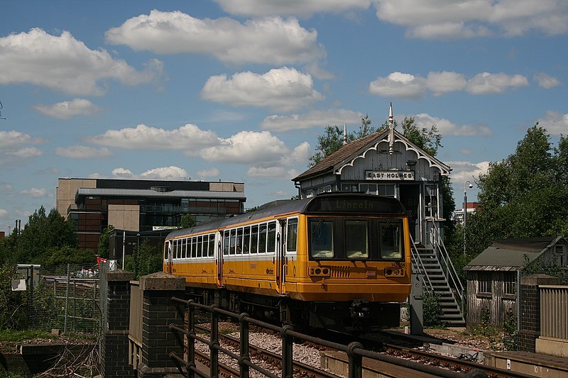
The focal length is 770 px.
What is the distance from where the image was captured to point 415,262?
82.3 ft

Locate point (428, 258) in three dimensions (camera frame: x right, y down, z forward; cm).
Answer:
(513, 247, 2728)

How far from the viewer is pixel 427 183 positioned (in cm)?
2948

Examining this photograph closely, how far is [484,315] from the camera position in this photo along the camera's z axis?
2280 cm

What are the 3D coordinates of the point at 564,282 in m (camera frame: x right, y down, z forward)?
(7.48, 2.49, 20.44)

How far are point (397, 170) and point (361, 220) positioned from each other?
522 inches

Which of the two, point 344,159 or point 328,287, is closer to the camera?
point 328,287

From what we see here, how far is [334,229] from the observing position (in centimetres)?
1623

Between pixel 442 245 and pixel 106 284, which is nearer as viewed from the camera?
pixel 106 284

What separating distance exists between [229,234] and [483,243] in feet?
73.7

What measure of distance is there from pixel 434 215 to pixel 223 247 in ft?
32.3

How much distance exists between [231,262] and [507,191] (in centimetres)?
4290

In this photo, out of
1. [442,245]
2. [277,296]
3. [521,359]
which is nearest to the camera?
[521,359]

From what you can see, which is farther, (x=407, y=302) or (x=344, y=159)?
(x=344, y=159)

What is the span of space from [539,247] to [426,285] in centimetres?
398

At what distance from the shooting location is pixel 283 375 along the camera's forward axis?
6.47 meters

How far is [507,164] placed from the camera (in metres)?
61.4

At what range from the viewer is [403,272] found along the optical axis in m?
16.4

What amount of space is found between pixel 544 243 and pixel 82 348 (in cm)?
1347

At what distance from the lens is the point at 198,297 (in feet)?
93.9

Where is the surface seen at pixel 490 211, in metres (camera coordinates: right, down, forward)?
(13.03, 1.43, 48.34)

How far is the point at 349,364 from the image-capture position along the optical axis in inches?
196

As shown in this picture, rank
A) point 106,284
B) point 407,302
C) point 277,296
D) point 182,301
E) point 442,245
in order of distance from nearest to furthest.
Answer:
point 182,301, point 106,284, point 277,296, point 407,302, point 442,245
